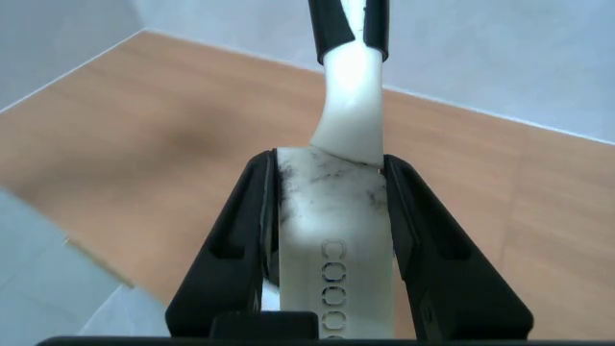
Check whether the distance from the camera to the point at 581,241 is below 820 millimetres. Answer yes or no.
yes
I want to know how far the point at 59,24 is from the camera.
roughly 795 millimetres
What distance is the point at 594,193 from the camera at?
roughly 516 millimetres
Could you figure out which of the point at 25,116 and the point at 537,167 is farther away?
the point at 25,116
